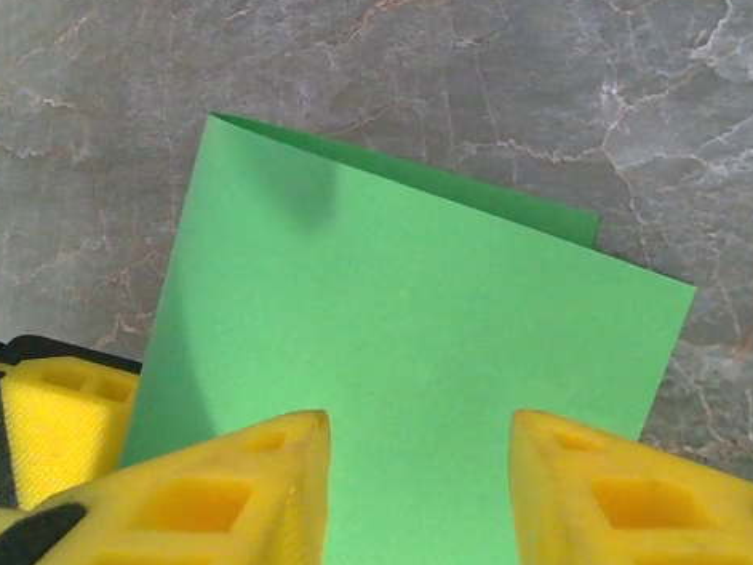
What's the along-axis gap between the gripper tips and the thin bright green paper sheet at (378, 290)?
3.5 cm
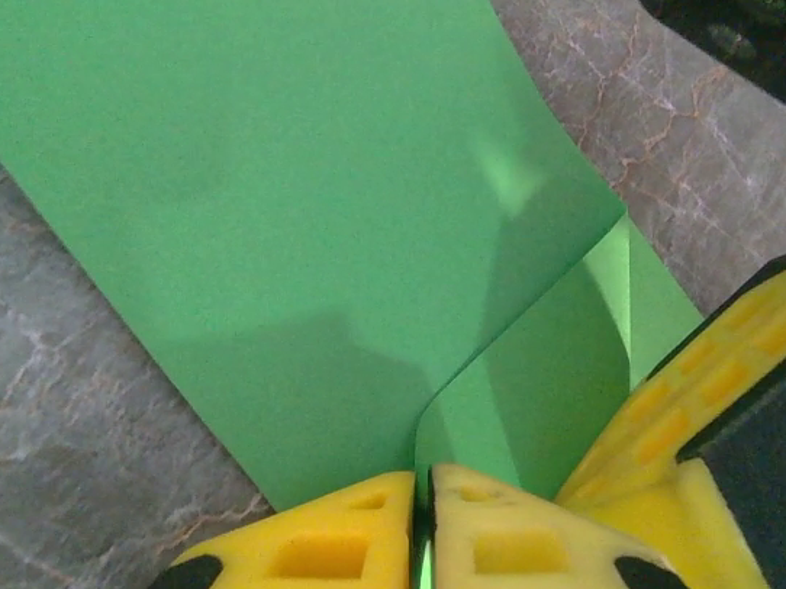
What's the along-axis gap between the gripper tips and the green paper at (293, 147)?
3.2 cm
